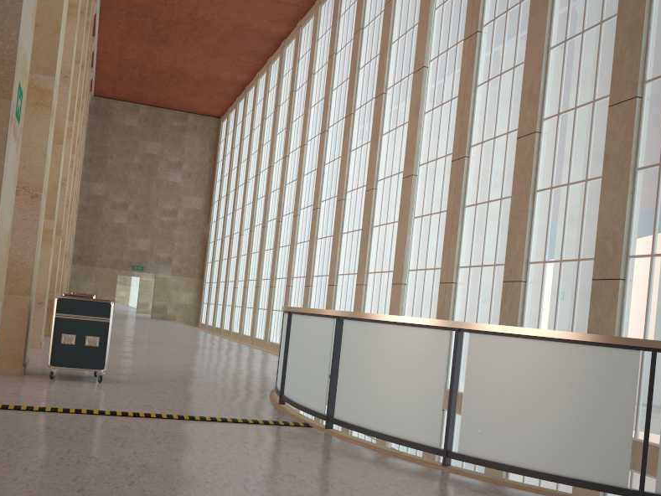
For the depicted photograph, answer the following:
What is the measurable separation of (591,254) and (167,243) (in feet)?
162

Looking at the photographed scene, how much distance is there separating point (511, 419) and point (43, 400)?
667 centimetres

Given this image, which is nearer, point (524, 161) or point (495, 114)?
point (524, 161)

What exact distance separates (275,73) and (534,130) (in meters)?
30.0

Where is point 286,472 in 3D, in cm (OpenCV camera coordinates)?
(-46, 234, 761)

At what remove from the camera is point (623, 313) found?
14185 millimetres

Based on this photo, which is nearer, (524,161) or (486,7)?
(524,161)

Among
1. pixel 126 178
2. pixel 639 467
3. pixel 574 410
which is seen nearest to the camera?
pixel 574 410

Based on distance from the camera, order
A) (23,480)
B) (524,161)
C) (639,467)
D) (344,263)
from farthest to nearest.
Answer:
(344,263) → (524,161) → (639,467) → (23,480)

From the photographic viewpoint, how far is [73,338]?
44.2 ft

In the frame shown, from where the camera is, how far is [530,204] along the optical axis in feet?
57.4

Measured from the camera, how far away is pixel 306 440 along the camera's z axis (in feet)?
31.8

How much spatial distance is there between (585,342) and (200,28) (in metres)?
39.0

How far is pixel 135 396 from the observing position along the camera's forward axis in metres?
12.1

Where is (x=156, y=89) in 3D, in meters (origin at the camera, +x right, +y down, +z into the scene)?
(-13.13, -11.91, 56.24)

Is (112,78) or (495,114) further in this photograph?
(112,78)

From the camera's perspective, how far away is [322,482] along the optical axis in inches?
289

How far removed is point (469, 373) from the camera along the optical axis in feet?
28.8

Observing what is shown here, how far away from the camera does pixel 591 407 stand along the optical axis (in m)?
7.93

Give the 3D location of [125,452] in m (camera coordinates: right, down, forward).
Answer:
(-2.19, 2.18, 7.73)

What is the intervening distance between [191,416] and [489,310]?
10315mm

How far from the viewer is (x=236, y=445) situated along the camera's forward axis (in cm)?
881

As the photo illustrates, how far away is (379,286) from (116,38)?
28.9 metres
